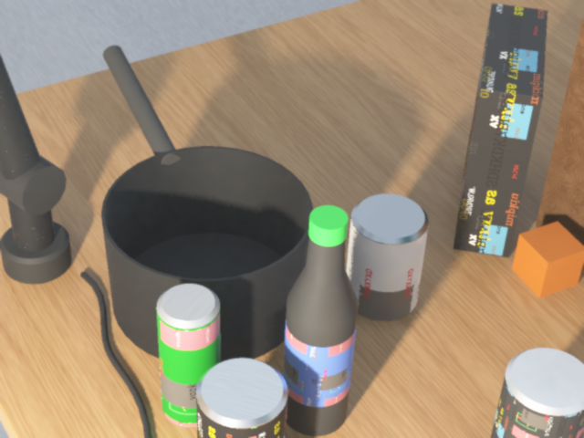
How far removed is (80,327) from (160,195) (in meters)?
0.158

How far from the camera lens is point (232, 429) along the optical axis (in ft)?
2.956

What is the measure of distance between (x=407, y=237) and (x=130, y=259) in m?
0.258

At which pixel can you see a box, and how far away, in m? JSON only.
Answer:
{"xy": [502, 129], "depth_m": 1.122}

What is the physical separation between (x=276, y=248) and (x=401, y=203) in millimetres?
162

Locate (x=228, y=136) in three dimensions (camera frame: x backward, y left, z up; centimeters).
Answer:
(-137.3, 7.6, 9.9)

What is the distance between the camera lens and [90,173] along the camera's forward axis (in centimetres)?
130.8

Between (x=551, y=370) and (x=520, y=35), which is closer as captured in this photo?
(x=551, y=370)

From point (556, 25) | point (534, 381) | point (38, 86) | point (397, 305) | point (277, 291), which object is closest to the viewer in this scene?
point (534, 381)

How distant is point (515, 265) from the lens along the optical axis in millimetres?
1204

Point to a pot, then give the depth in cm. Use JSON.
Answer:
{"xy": [203, 233], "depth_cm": 123.0}

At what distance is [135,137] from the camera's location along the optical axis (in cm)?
136.5

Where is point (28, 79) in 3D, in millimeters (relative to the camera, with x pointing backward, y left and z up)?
(-2856, 654, 346)

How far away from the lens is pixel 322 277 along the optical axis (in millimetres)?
924

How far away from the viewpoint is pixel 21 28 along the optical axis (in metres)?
3.039

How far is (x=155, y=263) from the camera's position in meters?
1.191

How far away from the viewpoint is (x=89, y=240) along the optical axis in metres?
1.221

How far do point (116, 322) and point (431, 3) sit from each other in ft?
2.458

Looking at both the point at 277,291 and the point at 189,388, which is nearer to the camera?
the point at 189,388
